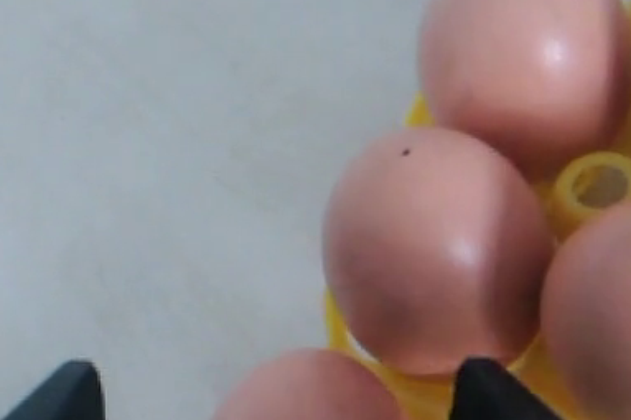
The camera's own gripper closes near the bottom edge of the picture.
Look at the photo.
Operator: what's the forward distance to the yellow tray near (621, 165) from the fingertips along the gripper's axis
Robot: Approximately 4 cm.
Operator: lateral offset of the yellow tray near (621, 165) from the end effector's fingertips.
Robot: For the yellow tray near (621, 165): 7 cm to the right.
